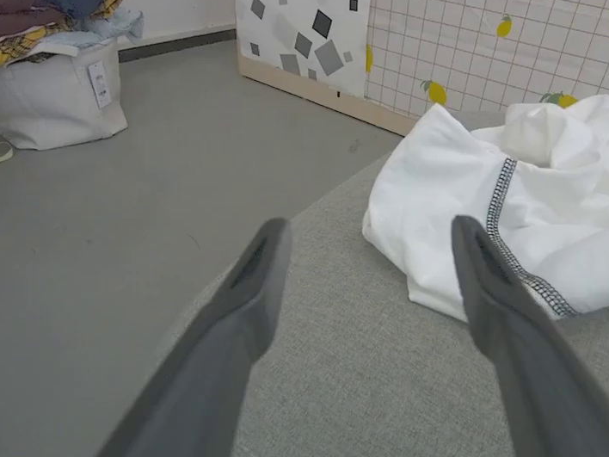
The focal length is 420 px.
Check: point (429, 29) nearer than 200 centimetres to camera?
yes
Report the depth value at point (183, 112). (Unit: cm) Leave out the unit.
139.3
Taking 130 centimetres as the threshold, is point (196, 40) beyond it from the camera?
yes
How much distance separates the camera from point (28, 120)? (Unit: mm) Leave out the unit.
1130
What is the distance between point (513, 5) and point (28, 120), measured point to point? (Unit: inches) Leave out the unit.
47.9
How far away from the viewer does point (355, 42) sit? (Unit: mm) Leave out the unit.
1174
